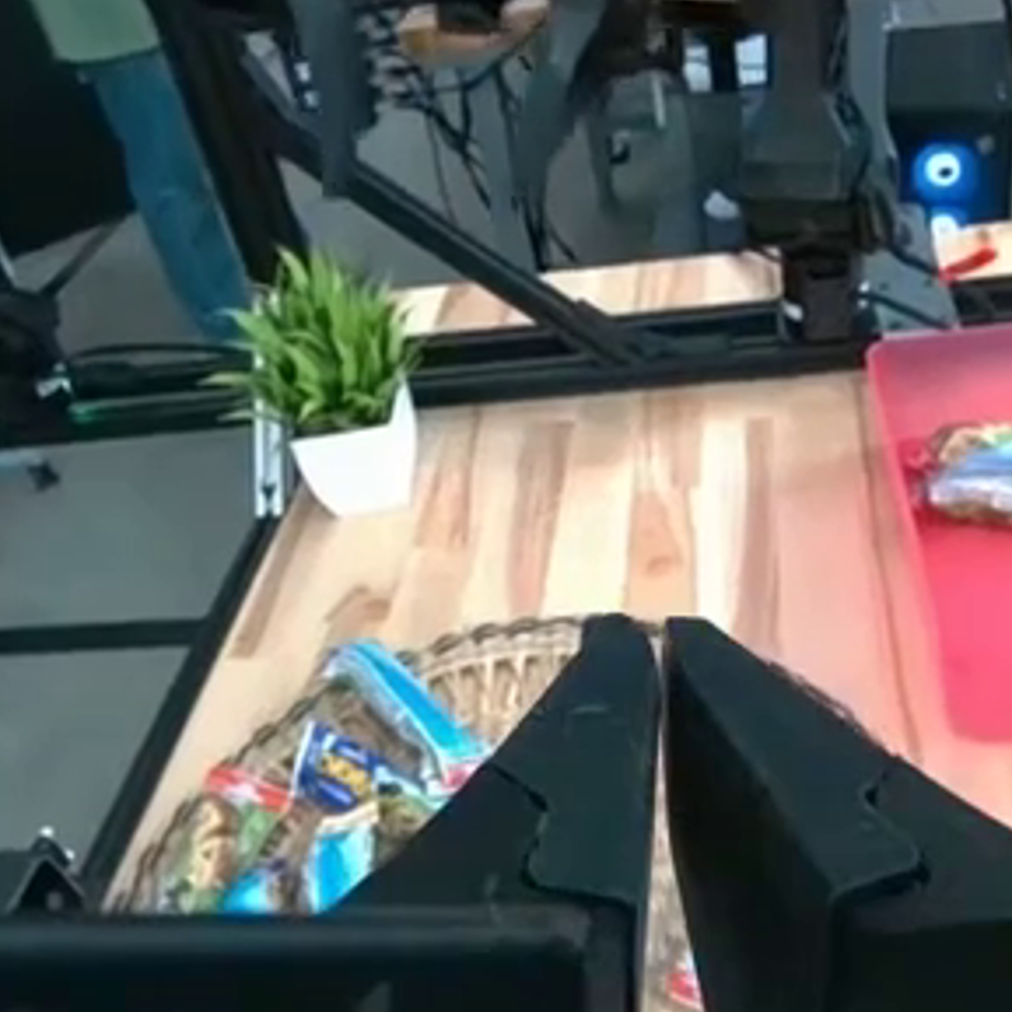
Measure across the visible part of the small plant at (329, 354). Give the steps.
Physical size ~ 10.4 cm
Opposite edges: (239, 312), (400, 388)
Size in the image = sqrt((400 - 239)**2 + (388 - 312)**2) = 178 px
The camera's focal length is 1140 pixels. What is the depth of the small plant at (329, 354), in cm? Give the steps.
Depth = focal length * physical size / size in the image = 1140 * 10.4 / 178 = 66.6 cm
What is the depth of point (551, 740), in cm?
7.8
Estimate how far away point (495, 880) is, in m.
0.060
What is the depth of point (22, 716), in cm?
182.3
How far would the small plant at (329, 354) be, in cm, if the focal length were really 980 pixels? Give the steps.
Depth = focal length * physical size / size in the image = 980 * 10.4 / 178 = 57.3 cm
